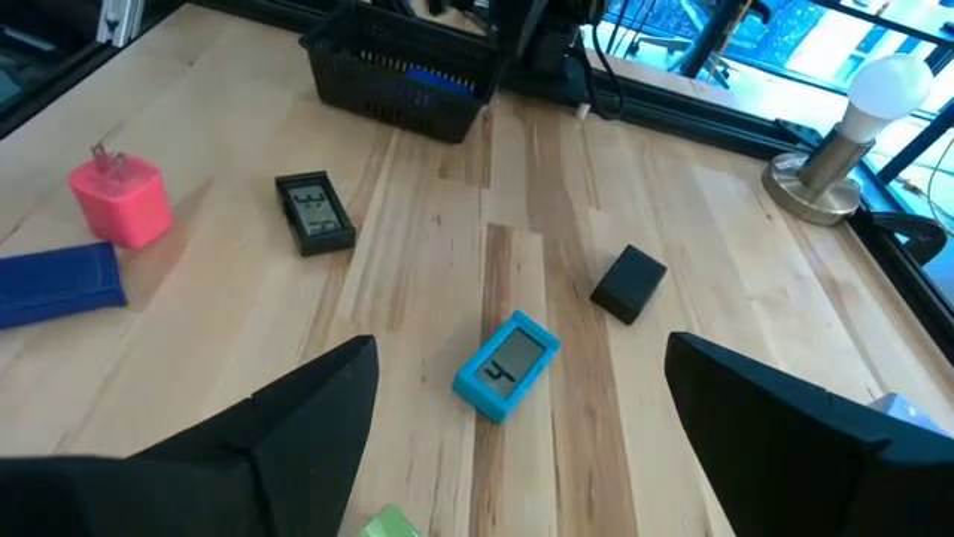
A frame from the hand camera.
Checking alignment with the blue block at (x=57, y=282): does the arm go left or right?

Left, as far as I can tell.

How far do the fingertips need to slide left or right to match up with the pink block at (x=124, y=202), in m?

That's 0.203 meters to the left.

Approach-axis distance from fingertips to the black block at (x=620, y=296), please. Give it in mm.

211 millimeters from the fingertips.

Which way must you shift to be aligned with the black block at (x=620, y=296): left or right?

Pretty sure it's right.

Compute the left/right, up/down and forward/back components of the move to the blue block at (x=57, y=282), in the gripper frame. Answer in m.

The fingertips will meet the blue block at (x=57, y=282) after a gripper-frame move of 0.223 meters to the left, 0.034 meters down and 0.122 meters forward.

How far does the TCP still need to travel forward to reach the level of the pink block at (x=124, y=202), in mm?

153 millimeters ahead.

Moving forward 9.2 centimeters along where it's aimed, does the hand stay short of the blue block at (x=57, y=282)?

Yep.

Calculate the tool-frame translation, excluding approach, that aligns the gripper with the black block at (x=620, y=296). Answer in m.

The gripper should go 0.081 meters to the right and 0.080 meters down.

